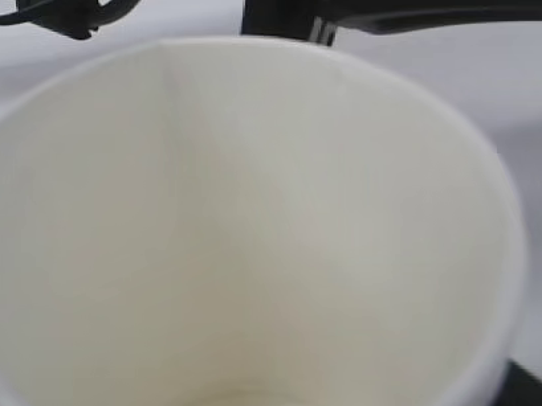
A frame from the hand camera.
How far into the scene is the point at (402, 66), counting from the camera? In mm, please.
about 346 millimeters
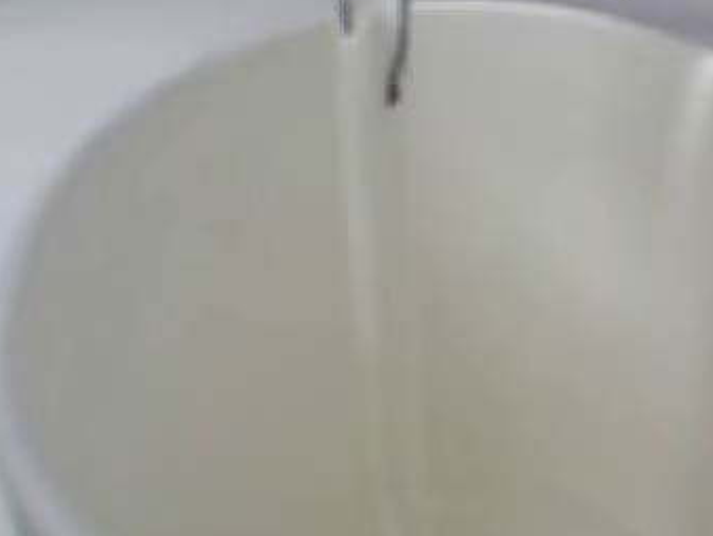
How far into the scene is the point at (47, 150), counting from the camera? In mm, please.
about 304 millimeters
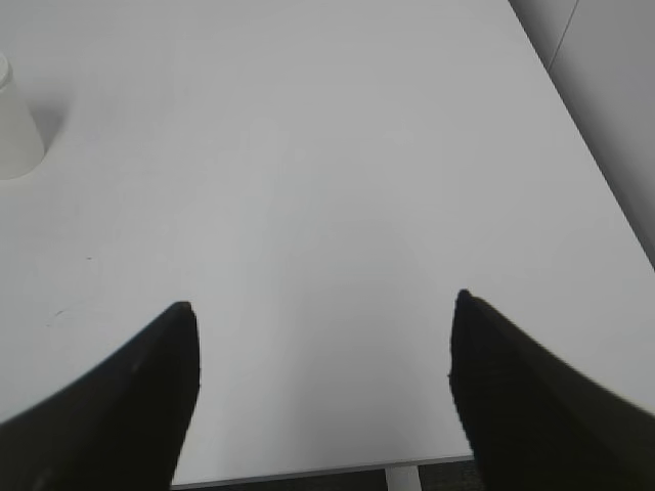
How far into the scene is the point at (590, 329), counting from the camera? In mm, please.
about 354 millimeters
